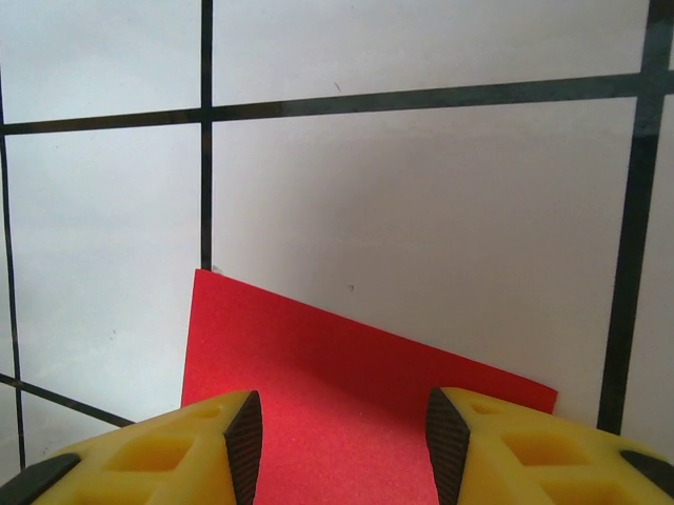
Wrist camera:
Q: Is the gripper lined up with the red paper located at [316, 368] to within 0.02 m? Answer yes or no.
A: yes
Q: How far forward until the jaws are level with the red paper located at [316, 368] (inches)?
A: 0.6 in
